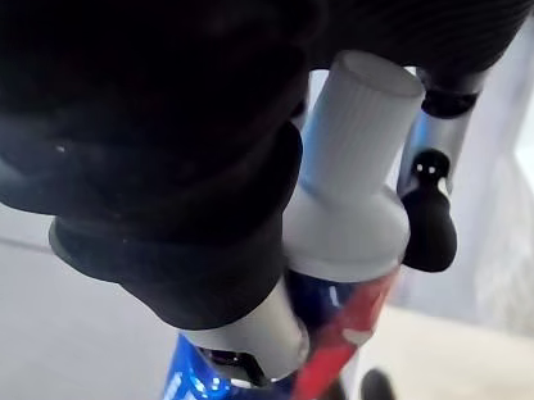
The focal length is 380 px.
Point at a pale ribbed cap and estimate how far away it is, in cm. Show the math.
Position in the image: (358, 125)
Endpoints: (325, 197), (387, 61)
Size in the image = √((387 − 325)² + (197 − 61)²) = 149 px
Actual size ≈ 3.2 cm
Depth = focal length × actual size / size in the image = 380 × 3.2 / 149 = 8.2 cm
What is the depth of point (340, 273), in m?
0.097
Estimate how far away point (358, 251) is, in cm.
9.6
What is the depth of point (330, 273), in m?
0.097
